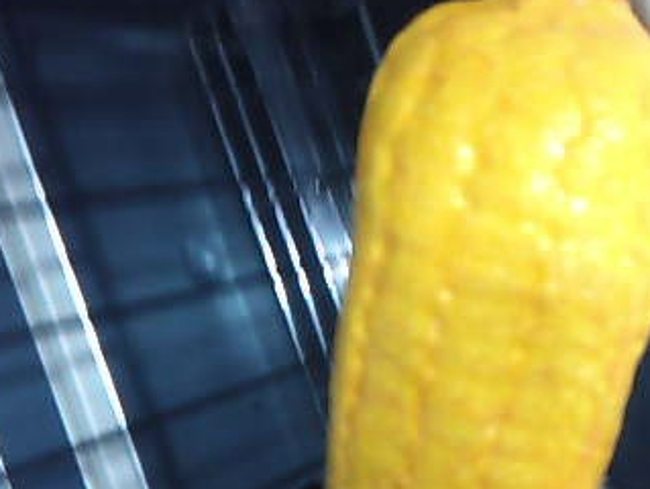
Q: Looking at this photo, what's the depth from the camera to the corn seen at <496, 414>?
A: 95 mm
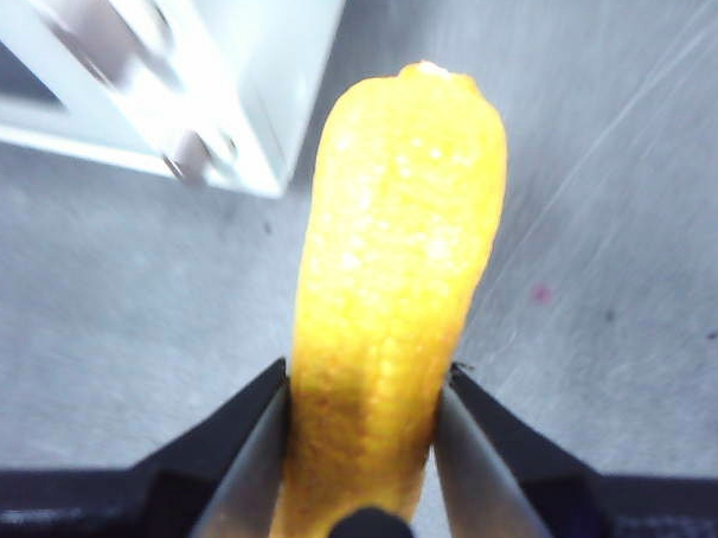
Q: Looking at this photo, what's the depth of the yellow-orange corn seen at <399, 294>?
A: 97 mm
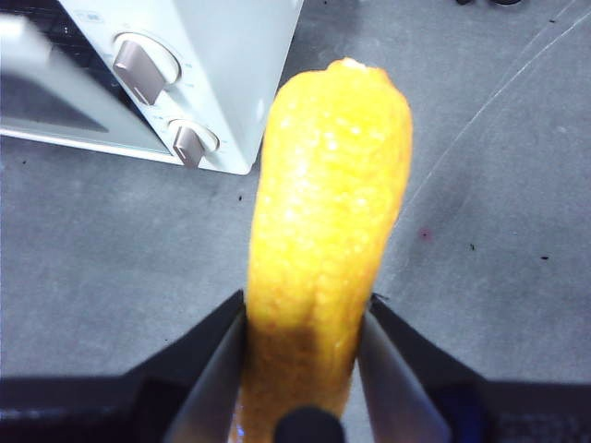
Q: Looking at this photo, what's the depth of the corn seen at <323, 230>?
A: 96 mm
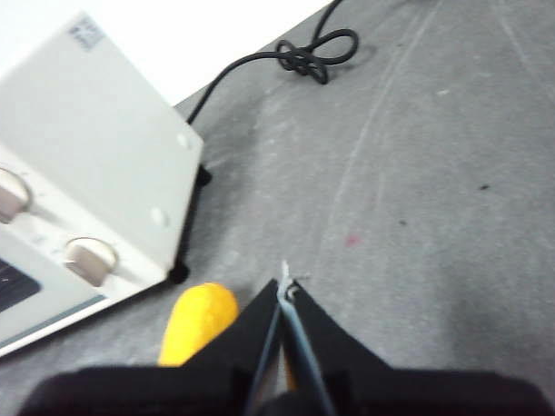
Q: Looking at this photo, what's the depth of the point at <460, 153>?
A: 282 mm
